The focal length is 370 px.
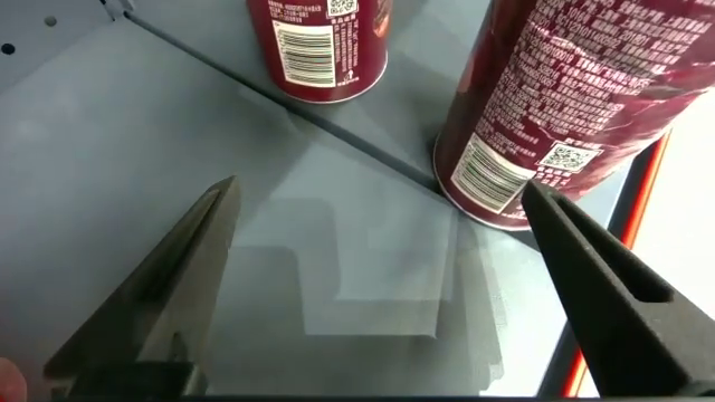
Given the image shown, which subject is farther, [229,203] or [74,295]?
[74,295]

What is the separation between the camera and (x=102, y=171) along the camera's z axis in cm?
17.7

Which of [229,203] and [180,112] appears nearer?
[229,203]

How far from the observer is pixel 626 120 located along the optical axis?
0.09 m

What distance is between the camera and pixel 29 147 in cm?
18.3

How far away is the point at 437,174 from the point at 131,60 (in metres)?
0.18

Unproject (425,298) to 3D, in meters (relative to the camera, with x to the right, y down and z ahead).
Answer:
(0.028, 0.037, 0.150)

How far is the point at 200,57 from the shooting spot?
0.686ft

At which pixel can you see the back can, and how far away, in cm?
[318,45], 15.5 cm

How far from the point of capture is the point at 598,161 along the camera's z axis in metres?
0.11

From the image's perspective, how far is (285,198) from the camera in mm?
171

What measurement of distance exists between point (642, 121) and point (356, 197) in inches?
4.24

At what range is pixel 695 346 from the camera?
0.07m

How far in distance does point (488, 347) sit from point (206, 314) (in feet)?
0.34

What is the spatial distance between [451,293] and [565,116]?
0.08 meters

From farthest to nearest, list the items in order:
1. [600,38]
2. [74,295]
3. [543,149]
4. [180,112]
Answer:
[180,112]
[74,295]
[543,149]
[600,38]

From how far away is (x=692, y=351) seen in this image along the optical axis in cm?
6.9

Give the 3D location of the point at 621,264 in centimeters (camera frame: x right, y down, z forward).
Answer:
(6.5, 1.4, 9.0)
